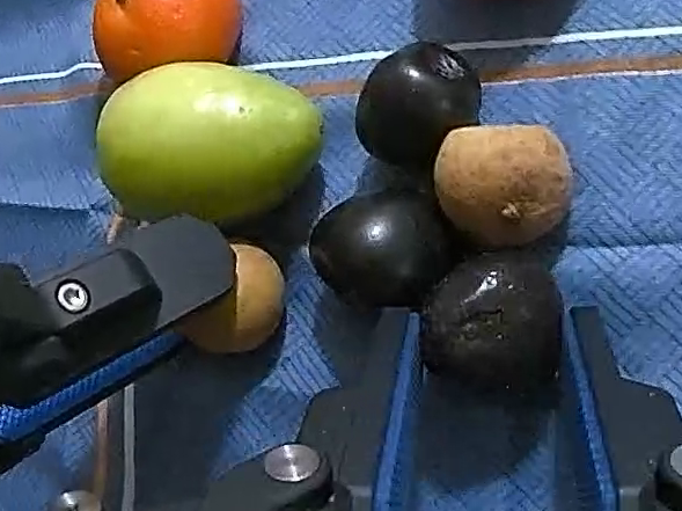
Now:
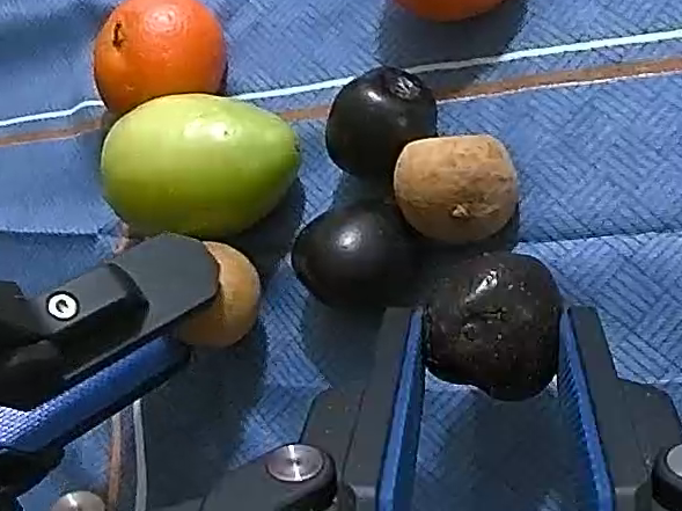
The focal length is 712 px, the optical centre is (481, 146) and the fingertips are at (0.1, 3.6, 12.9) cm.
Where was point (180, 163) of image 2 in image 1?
[186, 140]
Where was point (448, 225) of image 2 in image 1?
[496, 224]
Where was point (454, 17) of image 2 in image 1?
out of view
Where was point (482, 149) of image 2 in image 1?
[539, 143]
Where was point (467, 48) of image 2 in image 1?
[517, 26]
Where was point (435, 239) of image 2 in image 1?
[479, 238]
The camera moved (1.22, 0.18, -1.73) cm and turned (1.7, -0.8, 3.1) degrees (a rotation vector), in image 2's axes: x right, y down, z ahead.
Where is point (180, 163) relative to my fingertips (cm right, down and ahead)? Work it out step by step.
In image 1: (186, 140)
Lens distortion: too large to triangulate
Estimated depth ≈ 15.5 cm
Right of the camera ≈ -7.0 cm
Down from the camera ≈ 0.4 cm
From the fingertips = (right, down, depth) − fingertips = (-7.0, 0.4, 15.5) − (0.1, 3.6, 12.9) = (-7.1, -3.2, 2.6) cm
Between the fingers? no
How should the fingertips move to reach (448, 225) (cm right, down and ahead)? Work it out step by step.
In image 1: (496, 224)
Lens distortion: small
Corrected for the turn = (496, 224) rotated by (-1.7, 0.8, -3.1) degrees = (511, 244)
Disparity in x = 511 − 448 = 63 px
Pixels from centre = 511 − 481 = 30 px
Depth = (focal length × move right − pixels from centre × move ahead) ÷ disparity = (712 × 1.22 − 30 × (-1.73)) ÷ 63 = (868.64 − (-51.9)) ÷ 63 = 920.54 ÷ 63 = 14.6 cm
Right of the camera = (x − centre x) × depth ÷ focal length = (448 − 481) × 14.6 ÷ 712 = -0.7 cm
Down from the camera = (y − centre y) × depth ÷ focal length = (225 − 146) × 14.6 ÷ 712 = 1.6 cm
From the fingertips = (right, down, depth) − fingertips = (-0.7, 1.6, 14.6) − (0.1, 3.6, 12.9) = (-0.8, -2.0, 1.7) cm
Between the fingers? no
